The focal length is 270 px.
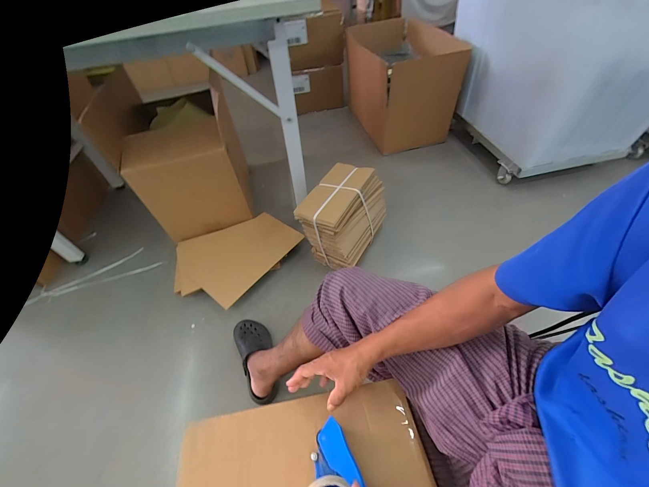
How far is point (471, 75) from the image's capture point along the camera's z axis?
1.127 metres

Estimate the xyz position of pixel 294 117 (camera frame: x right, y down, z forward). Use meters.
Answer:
(-0.093, -0.385, 0.831)

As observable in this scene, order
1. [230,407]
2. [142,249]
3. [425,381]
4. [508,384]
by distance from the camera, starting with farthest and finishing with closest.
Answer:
[142,249] → [230,407] → [425,381] → [508,384]

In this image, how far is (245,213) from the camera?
3.618 ft

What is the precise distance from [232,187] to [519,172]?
1.106m

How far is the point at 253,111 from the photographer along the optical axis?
1.093 metres

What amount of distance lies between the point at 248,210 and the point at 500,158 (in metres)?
1.078

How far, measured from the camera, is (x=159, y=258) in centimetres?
110.1

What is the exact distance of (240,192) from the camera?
3.350ft

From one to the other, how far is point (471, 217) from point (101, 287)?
1526 mm

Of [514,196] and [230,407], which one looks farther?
[514,196]

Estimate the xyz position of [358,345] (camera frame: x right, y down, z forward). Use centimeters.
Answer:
(5.6, 16.6, 44.3)

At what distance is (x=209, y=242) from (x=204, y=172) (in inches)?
9.64

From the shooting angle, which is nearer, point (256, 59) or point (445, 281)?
point (445, 281)

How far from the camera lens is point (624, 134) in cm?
97.0

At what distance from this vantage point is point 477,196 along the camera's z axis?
3.966 feet

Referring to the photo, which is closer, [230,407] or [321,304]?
[321,304]

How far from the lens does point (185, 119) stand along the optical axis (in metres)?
0.941

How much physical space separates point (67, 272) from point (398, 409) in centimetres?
124.8

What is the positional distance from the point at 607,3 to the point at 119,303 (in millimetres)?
1665

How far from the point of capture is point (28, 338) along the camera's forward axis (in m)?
0.875

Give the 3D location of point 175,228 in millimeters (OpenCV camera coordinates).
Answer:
(-564, -59, 1030)

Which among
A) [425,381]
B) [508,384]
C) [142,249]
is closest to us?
[508,384]
